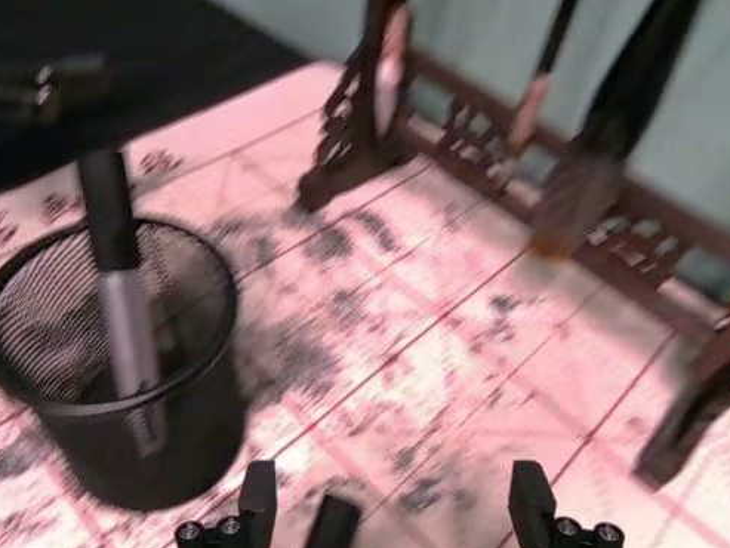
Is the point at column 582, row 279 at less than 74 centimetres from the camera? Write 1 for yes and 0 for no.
1
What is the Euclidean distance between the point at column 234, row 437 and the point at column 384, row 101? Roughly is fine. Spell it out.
Twenty-three centimetres
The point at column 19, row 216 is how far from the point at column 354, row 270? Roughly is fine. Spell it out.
Twenty-two centimetres
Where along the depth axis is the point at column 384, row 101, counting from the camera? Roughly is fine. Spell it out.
Thirty-nine centimetres
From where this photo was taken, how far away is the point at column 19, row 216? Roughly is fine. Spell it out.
Thirty-eight centimetres
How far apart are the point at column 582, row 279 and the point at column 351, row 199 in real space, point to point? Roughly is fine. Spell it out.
Seventeen centimetres
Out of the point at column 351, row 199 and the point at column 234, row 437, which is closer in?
The point at column 234, row 437
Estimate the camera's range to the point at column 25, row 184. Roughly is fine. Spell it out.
Forty-one centimetres
